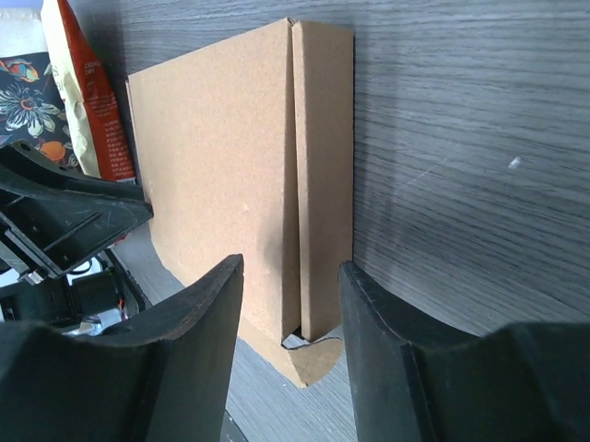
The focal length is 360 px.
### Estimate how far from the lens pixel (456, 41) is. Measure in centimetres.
From the lens, pixel (456, 41) is about 11.7 centimeters away.

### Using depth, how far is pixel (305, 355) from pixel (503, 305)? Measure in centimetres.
The real-world distance between pixel (305, 355) and pixel (503, 305) is approximately 8.9 centimeters.

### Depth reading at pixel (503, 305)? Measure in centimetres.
The camera is separated from pixel (503, 305) by 12.2 centimeters.

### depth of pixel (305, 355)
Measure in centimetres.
Relative to the camera, pixel (305, 355) sits at a depth of 17.1 centimeters.

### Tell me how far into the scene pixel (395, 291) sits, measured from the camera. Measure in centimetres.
From the lens, pixel (395, 291) is about 15.6 centimeters away.

